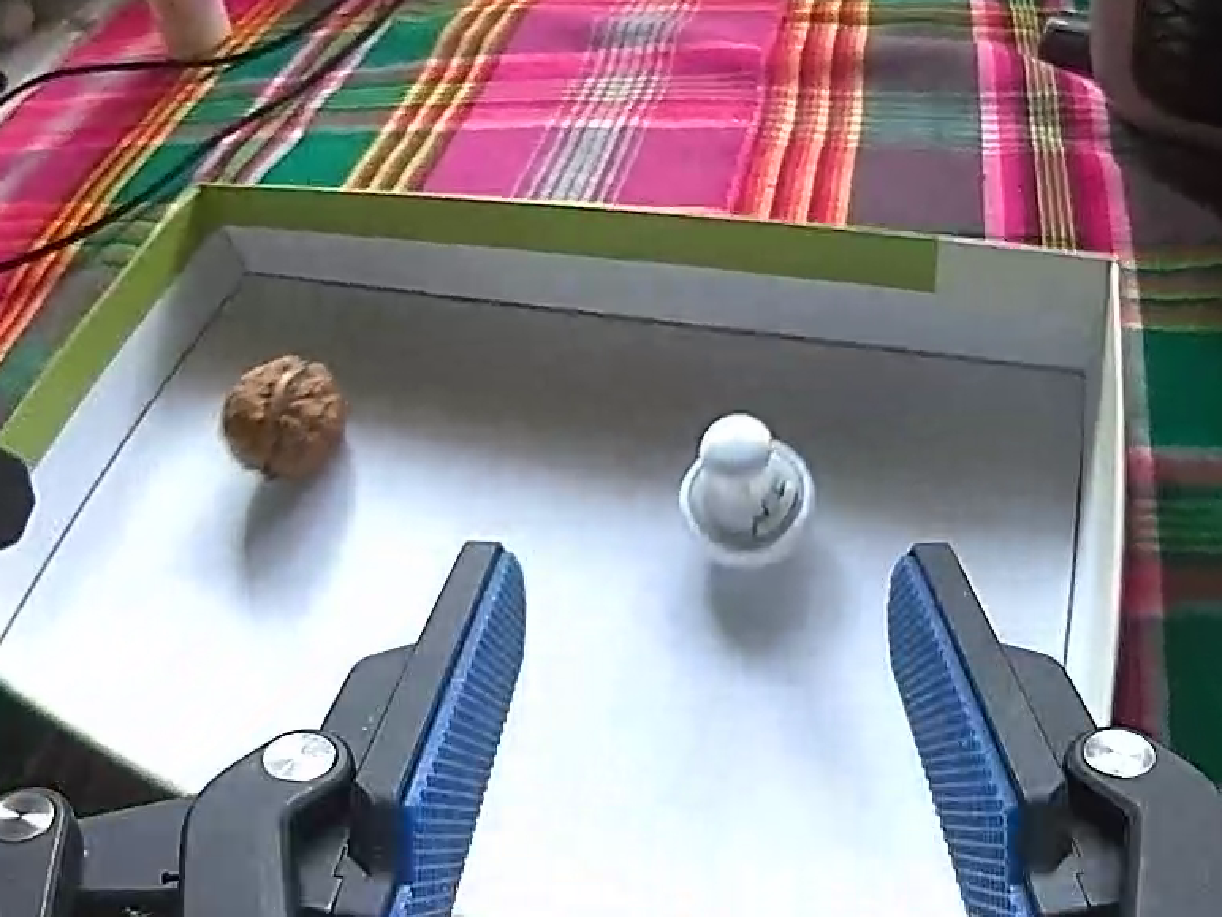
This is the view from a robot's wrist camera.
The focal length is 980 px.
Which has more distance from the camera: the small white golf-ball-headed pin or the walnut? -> walnut
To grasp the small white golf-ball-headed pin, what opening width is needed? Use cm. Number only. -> 2.4
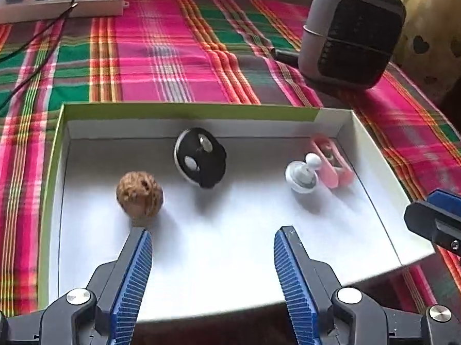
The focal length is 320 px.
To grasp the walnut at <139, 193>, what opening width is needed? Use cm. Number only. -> 2.8
